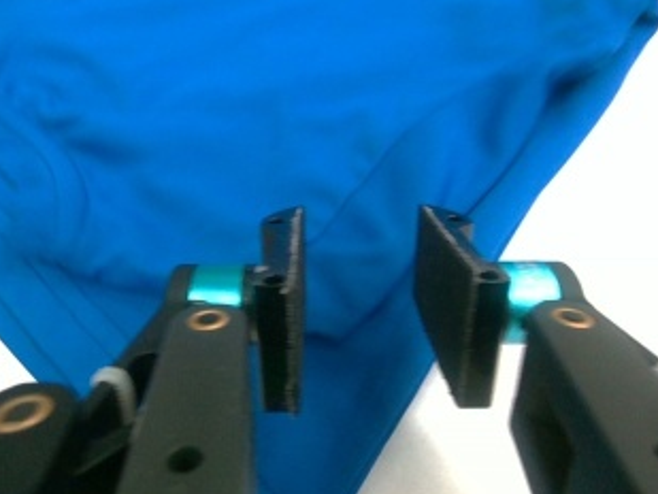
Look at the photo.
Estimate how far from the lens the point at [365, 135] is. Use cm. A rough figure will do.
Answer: Its depth is about 18 cm.
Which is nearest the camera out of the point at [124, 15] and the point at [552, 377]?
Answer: The point at [552, 377] sits closer.
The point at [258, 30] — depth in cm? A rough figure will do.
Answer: I'd say 21 cm.
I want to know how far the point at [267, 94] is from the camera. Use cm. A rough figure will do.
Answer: About 19 cm.
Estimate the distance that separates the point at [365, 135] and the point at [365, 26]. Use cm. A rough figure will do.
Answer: About 6 cm.
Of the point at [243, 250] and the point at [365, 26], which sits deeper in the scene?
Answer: Looks like the point at [365, 26].
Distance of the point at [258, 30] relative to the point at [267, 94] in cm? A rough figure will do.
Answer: It's about 4 cm.
